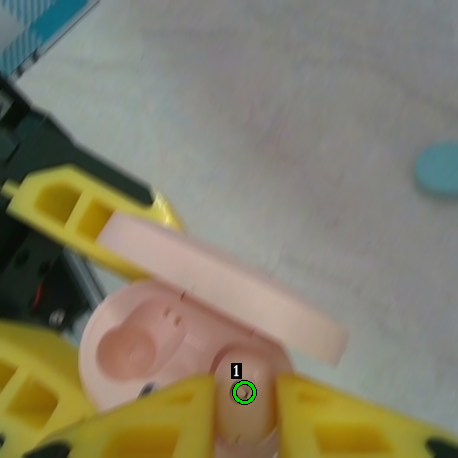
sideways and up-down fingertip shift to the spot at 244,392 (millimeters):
0 left and 2 up
